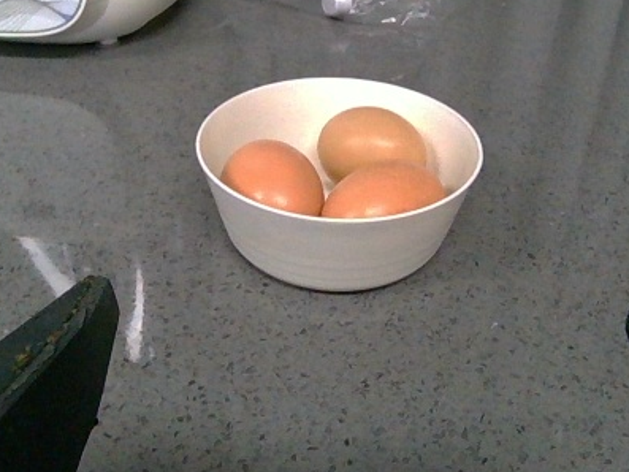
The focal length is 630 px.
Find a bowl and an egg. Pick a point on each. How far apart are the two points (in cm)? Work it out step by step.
Bowl: at (311, 251), depth ≈ 23.3 cm
Egg: at (268, 171), depth ≈ 25.6 cm
Difference across the image ≈ 3.3 cm
Depth difference = 25.6 − 23.3 = 2.3 cm
Distance = √(difference across the image² + depth difference²) = √(3.3² + 2.3²) = 4.0 cm
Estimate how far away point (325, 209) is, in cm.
24.9
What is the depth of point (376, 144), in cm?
28.1
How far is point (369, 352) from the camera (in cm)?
22.8
